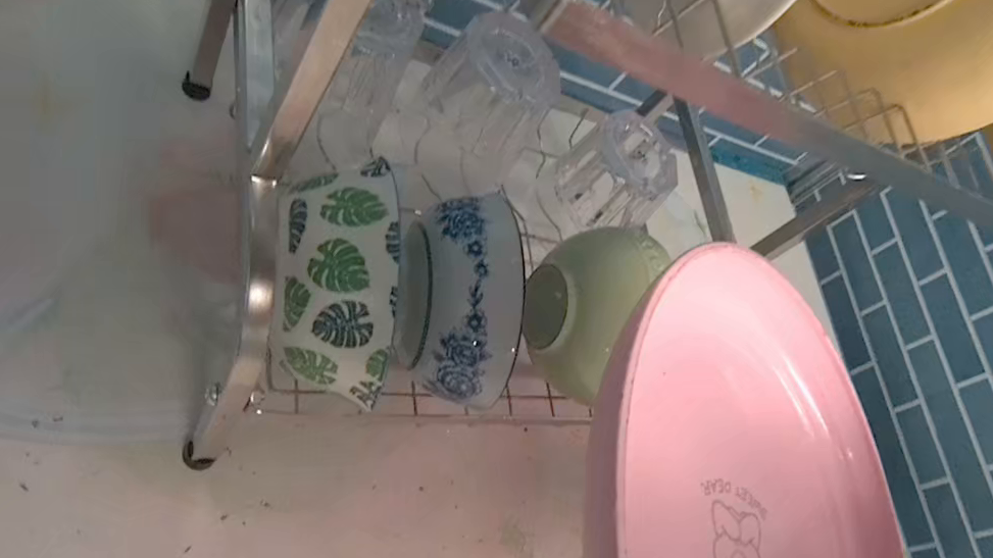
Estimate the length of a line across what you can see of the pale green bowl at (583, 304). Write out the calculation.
True span ≈ 10.1 cm
Edge pixels: (542, 374), (623, 227)
Span in the image = √((623 - 542)² + (374 - 227)²) = 168 px
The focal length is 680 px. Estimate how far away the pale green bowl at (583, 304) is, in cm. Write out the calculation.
Distance = focal length · true span / span in the image = 680 · 10.1 / 168 = 40.9 cm
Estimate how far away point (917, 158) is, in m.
0.293
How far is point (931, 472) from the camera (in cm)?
83.7
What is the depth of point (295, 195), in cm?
32.1
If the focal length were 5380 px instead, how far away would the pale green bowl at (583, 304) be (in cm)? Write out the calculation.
Distance = focal length · true span / span in the image = 5380 · 10.1 / 168 = 323.4 cm
